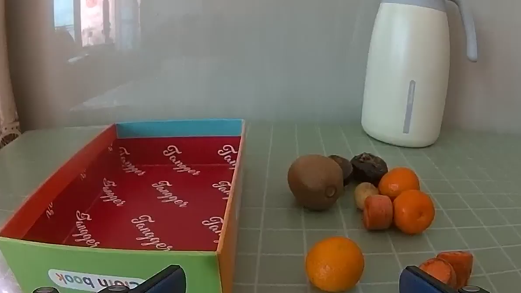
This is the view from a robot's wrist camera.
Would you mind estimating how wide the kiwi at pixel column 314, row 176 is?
51 millimetres
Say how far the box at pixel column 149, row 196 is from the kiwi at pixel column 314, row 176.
172 millimetres
